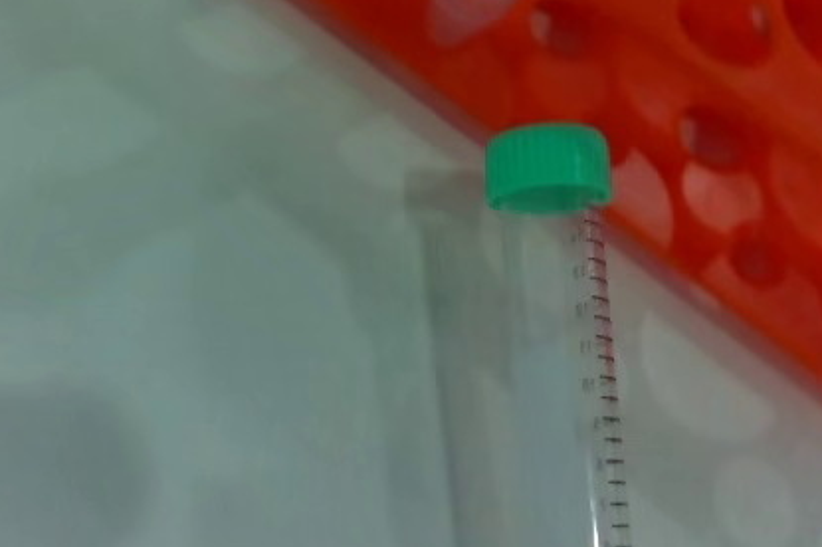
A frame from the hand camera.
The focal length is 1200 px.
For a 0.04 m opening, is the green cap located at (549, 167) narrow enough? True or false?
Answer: True.
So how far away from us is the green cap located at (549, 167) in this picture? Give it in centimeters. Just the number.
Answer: 19.6
